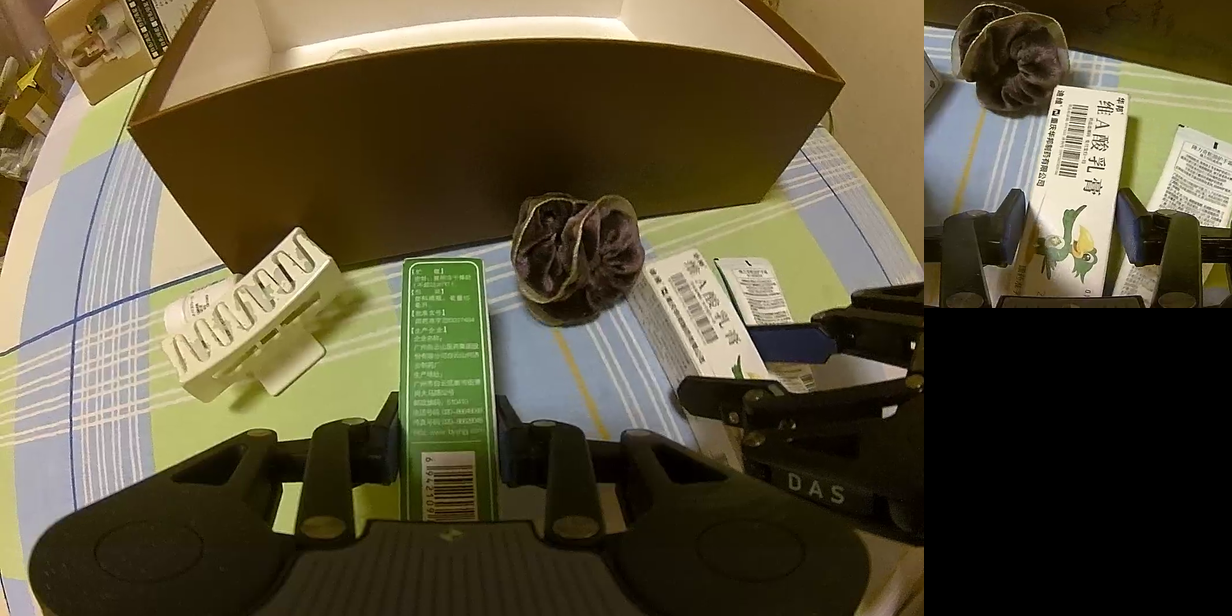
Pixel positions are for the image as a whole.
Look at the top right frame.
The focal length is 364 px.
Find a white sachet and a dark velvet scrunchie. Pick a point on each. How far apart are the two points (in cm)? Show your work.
White sachet: at (1202, 177), depth: about 17.7 cm
Dark velvet scrunchie: at (1013, 61), depth: about 18.4 cm
Difference across the image: about 11.4 cm
Depth difference = 18.4 - 17.7 = 0.7 cm
Total distance = sqrt(difference across the image^2 + depth difference^2) = sqrt(11.4^2 + 0.7^2) = 11.4 cm
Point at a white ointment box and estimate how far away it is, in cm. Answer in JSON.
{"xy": [1085, 162], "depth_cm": 14.8}
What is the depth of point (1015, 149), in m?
0.201
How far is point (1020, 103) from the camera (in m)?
0.197
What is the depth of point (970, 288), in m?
0.062
